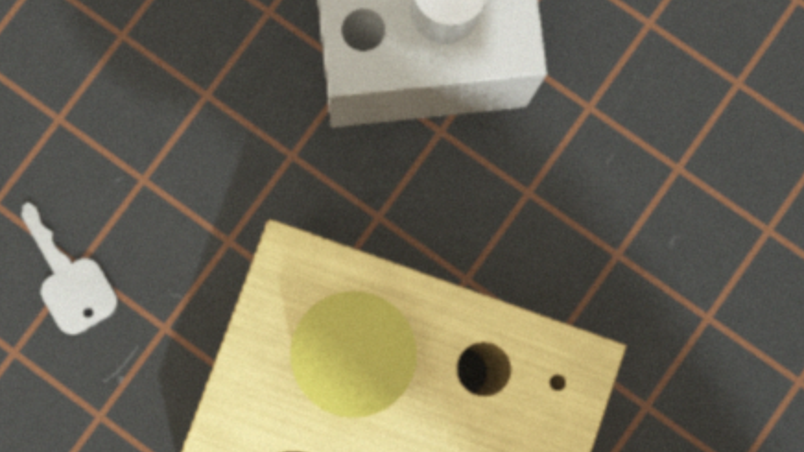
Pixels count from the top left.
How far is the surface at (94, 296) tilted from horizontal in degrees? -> About 0°.
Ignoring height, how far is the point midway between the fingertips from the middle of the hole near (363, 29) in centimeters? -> About 13.0 cm.
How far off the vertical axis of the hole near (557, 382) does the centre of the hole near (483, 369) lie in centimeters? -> About 2.2 cm.
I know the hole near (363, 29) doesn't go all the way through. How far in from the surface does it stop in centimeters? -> About 2.8 cm.
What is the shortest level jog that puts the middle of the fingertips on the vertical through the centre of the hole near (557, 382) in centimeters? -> About 6.9 cm.
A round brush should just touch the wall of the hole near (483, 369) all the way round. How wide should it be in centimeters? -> About 1.6 cm.
